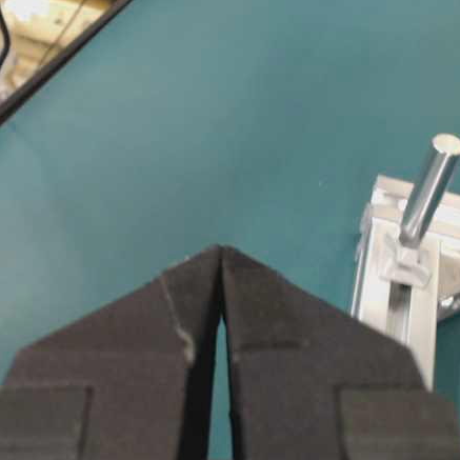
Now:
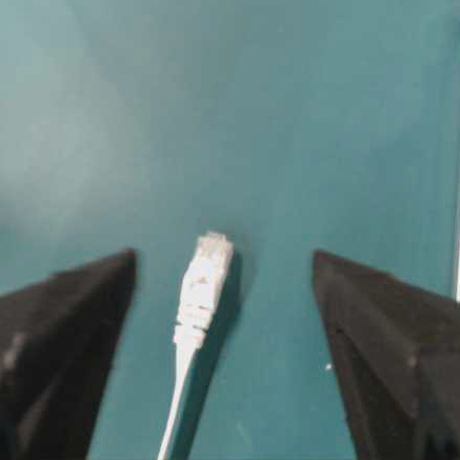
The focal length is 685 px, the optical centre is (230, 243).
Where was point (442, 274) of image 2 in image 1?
hidden
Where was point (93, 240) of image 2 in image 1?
[16, 349]
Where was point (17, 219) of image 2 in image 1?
out of view
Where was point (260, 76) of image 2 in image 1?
[189, 245]
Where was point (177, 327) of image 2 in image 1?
hidden
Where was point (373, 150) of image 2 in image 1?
hidden
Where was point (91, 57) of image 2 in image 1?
[50, 207]
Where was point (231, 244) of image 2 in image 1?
hidden
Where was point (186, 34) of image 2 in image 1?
[134, 205]
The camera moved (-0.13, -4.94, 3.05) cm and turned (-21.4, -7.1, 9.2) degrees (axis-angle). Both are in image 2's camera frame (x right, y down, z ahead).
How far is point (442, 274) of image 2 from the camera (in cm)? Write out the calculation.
Match in image 1: hidden, so can't triangulate
Depth by eye ≈ 23.3 cm
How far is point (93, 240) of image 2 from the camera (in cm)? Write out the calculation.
Match in image 1: (16, 349)
Lens distortion: small
Corrected for the turn = (16, 349) rotated by (21.4, 7.1, -9.2) degrees = (105, 117)
Parallax in y = 117 - 240 = -123 px
Pixels from centre = 117 - 243 = -126 px
Depth = (focal length · move down - pixels from centre · move ahead) / parallax = (685 · (-4.94) - (-126) · 3.05) / (-123) = (-3383.9 - (-384.3)) / (-123) = -2999.6 / (-123) = 24.4 cm
